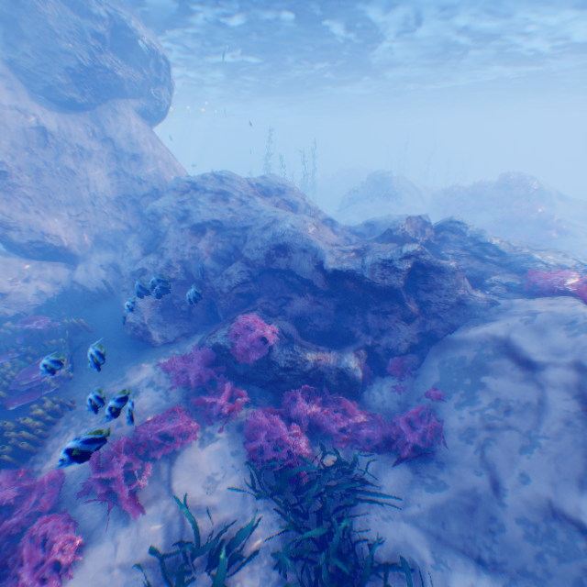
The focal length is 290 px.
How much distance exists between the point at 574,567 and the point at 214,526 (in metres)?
5.74

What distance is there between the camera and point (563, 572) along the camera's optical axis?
438 centimetres

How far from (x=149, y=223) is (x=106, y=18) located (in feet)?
28.2

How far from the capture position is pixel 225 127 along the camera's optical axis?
6800 cm

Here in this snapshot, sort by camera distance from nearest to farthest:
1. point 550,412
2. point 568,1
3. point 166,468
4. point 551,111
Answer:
point 550,412 < point 166,468 < point 568,1 < point 551,111

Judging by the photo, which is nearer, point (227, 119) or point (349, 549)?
point (349, 549)

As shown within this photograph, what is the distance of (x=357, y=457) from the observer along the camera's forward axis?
6.66 m

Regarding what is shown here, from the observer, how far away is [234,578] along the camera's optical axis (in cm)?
479

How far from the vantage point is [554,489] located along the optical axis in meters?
4.90

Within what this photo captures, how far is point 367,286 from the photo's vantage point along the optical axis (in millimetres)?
8047

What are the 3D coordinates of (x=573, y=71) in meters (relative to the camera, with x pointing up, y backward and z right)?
(20.71, -27.44, 26.19)

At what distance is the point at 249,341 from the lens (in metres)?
7.44

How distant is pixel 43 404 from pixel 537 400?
11374 millimetres

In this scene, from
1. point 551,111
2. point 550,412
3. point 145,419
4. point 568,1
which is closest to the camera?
point 550,412

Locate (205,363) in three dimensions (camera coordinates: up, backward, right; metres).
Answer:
(-1.89, -7.93, -2.37)

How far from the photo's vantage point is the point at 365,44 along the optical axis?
1930cm

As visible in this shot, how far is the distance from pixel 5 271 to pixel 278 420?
36.8ft

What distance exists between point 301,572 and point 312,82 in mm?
34845

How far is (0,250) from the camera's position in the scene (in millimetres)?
10719

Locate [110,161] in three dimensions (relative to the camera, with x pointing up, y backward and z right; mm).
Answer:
(5991, -13359, -8329)

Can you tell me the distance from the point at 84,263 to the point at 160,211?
365cm

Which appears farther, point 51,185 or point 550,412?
point 51,185

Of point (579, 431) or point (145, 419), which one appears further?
point (145, 419)
